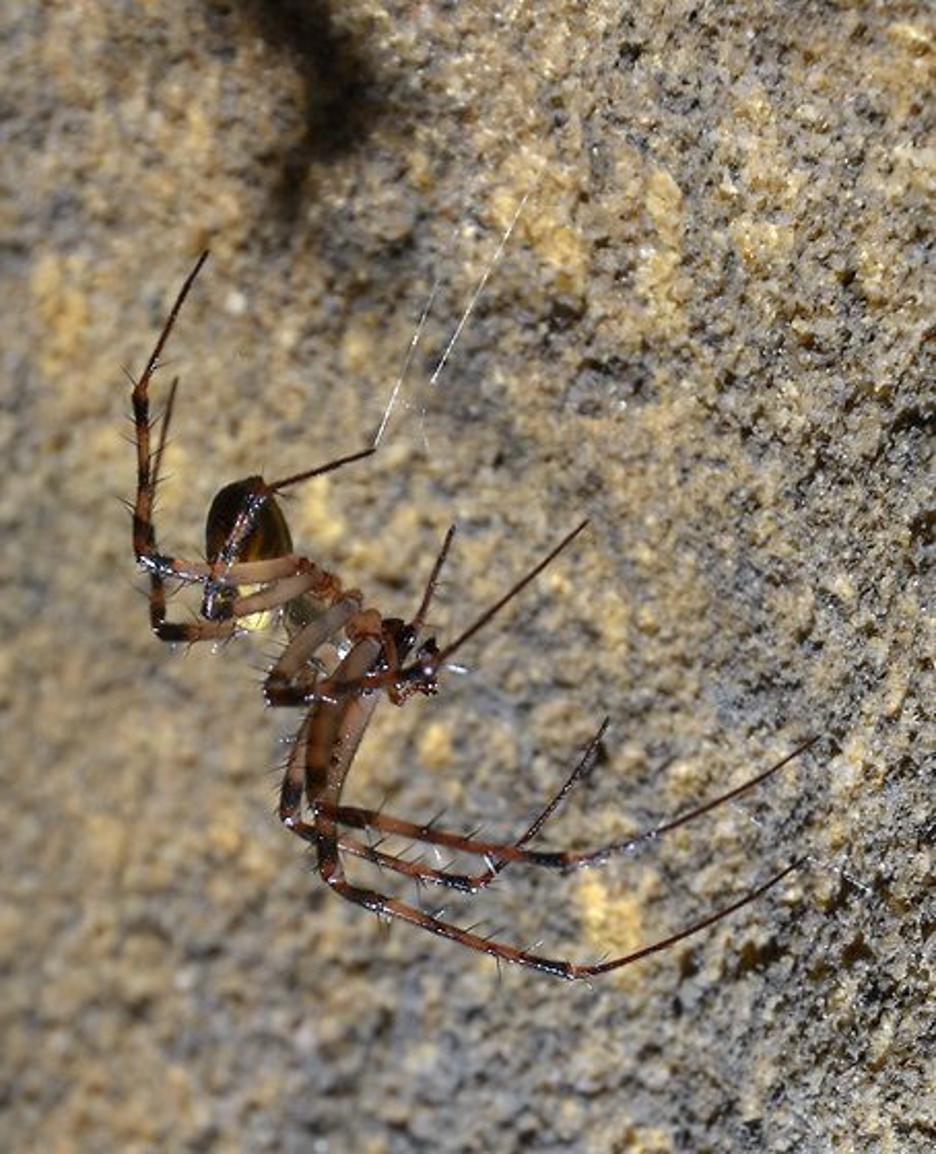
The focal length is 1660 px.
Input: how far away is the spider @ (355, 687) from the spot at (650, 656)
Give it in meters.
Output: Around 0.013 m
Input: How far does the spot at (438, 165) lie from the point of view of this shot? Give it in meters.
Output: Around 0.069 m
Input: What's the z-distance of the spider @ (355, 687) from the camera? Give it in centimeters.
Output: Around 6.5 cm
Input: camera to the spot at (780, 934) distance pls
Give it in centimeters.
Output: Around 6.6 cm
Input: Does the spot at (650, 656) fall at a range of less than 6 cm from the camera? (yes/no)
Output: No
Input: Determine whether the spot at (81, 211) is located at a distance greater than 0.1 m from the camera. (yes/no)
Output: No
